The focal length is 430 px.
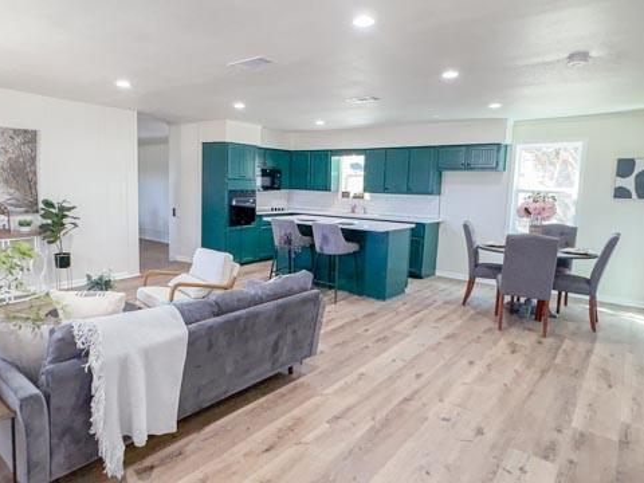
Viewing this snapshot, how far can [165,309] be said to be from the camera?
232 centimetres

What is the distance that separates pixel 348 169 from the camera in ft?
26.8

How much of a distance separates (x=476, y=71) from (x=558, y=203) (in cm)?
337

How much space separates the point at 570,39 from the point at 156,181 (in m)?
8.83

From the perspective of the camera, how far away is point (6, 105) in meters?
4.69

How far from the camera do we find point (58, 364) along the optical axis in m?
1.87

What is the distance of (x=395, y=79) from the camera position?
13.7ft

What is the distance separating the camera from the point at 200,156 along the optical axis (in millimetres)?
7403

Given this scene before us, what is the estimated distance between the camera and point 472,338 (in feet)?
14.4

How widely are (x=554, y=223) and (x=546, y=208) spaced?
119 cm

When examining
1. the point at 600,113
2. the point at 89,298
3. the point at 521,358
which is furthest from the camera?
the point at 600,113

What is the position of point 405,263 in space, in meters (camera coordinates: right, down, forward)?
(1.14, 0.30, 6.01)

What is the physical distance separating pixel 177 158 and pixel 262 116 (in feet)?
6.85

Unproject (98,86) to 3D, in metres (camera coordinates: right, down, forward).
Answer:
(-2.41, -1.67, 4.45)

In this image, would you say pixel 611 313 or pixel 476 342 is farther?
pixel 611 313

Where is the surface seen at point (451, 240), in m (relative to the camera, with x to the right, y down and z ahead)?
(2.08, -0.01, 7.18)

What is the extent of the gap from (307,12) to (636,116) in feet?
16.9

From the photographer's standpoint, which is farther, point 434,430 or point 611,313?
point 611,313

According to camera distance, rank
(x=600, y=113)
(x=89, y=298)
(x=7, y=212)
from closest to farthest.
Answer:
(x=89, y=298) < (x=7, y=212) < (x=600, y=113)

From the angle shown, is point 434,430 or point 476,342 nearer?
point 434,430

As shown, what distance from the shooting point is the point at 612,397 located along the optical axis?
3.31 meters

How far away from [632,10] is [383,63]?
1647 mm

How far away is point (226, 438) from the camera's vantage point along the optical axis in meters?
2.49
